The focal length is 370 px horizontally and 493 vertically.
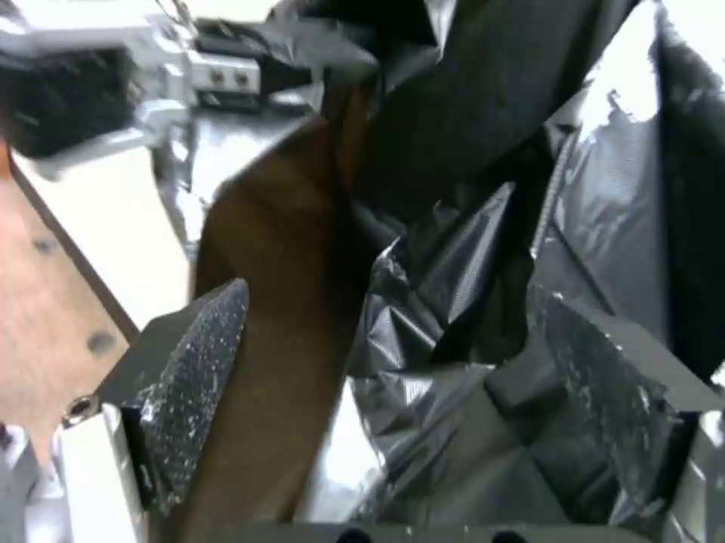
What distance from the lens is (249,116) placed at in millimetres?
175
